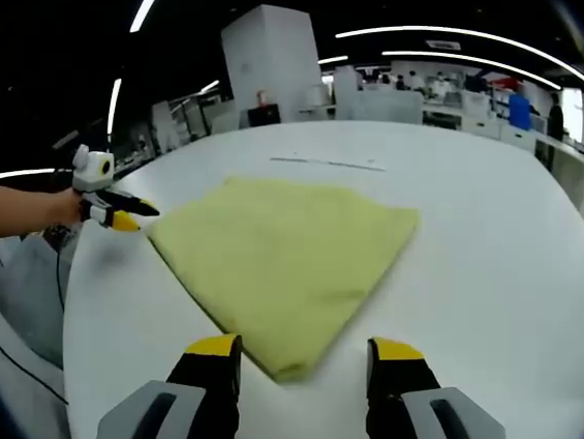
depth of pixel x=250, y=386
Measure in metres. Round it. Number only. 0.11
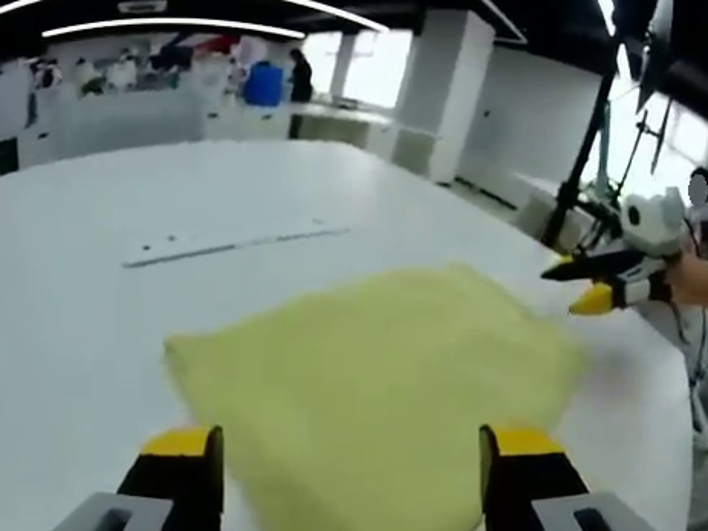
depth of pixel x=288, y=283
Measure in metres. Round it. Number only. 0.31
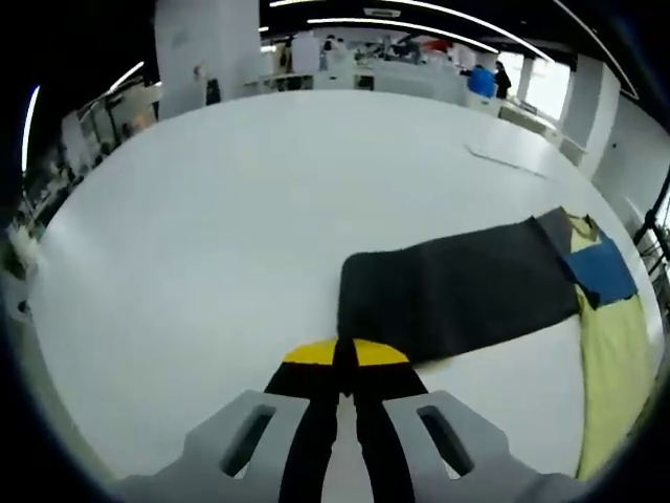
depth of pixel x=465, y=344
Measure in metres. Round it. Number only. 0.14
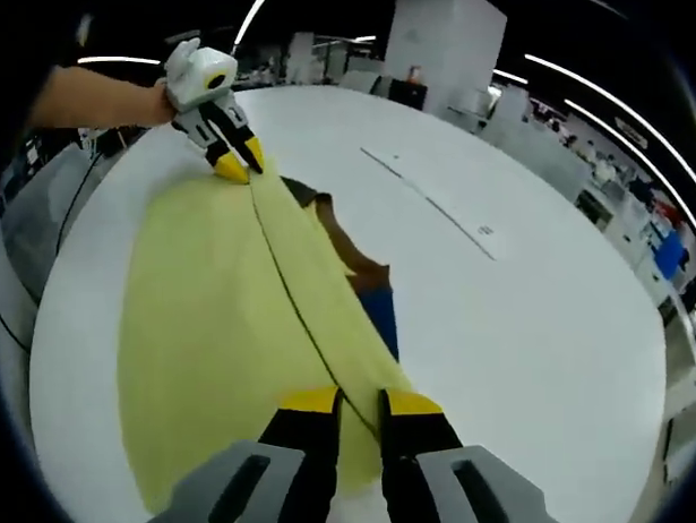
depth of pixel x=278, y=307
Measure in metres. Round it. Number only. 0.14
